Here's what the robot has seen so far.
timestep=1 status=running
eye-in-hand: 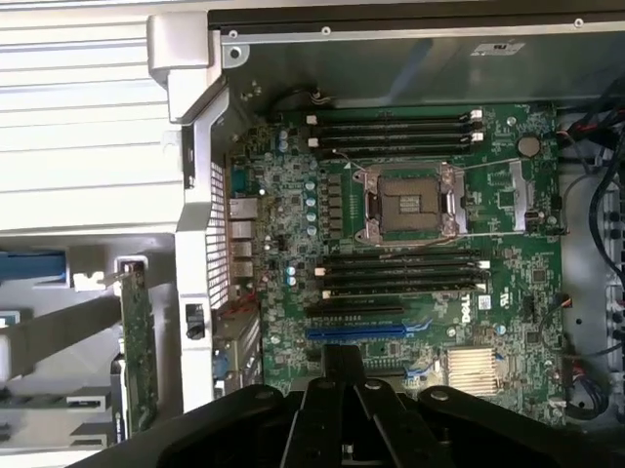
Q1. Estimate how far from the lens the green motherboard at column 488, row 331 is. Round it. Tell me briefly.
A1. Approximately 0.36 m.

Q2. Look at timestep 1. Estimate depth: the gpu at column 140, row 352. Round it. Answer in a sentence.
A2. The gpu at column 140, row 352 sits about 0.32 m away.

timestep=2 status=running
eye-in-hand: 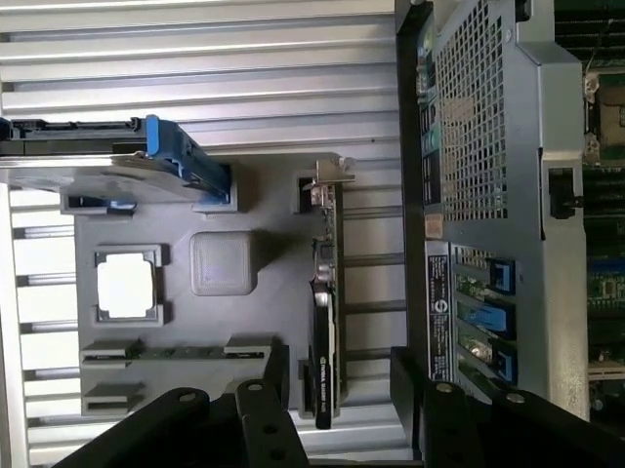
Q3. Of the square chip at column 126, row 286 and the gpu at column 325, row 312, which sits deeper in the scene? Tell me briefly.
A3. The square chip.

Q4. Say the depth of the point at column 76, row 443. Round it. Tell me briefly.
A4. About 0.32 m from the camera.

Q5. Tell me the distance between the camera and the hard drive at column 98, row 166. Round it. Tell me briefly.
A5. Depth: 0.17 m.

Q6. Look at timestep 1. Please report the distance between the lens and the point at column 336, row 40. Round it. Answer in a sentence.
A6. I'd estimate 0.21 m.

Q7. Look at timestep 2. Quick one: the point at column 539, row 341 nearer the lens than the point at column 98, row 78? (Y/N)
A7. Y

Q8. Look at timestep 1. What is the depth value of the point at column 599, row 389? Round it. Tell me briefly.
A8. 0.36 m or so.

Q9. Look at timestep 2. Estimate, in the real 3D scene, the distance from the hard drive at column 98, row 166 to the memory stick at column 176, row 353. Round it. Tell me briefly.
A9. Looks like 0.18 m.

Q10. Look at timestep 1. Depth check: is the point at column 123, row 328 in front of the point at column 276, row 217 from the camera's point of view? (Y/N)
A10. Y

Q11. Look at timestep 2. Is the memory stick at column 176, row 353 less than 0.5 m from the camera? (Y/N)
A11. Y

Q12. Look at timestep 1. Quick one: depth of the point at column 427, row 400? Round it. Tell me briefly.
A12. About 0.10 m.

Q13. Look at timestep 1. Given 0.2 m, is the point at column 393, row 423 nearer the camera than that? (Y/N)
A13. Y

